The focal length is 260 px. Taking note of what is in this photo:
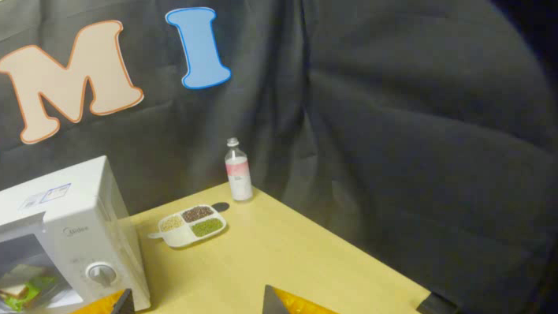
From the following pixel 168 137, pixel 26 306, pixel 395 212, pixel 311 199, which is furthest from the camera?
pixel 311 199

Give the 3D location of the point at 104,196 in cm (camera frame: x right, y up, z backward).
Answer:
(-26.0, -6.3, -30.9)

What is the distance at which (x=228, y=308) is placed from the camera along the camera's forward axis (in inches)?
13.64

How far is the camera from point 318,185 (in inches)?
43.37

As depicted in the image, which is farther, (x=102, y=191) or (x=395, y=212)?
(x=395, y=212)

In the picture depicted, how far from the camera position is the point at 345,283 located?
0.394 meters

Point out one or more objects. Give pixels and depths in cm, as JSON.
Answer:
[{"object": "microwave", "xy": [76, 222], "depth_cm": 22.7}, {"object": "small bottle", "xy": [238, 170], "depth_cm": 69.5}]

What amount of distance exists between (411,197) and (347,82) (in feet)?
1.661

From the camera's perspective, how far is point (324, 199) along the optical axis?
1.125 metres

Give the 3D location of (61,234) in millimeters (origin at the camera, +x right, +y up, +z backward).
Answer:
(-268, -108, -215)

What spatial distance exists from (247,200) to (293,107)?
0.474m

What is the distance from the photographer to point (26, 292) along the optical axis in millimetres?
206

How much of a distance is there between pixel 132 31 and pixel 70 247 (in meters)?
0.664

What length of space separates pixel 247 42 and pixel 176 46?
251 mm

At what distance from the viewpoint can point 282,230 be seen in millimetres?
574

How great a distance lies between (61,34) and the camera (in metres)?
0.424

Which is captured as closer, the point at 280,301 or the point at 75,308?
the point at 280,301

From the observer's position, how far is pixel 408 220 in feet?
2.760
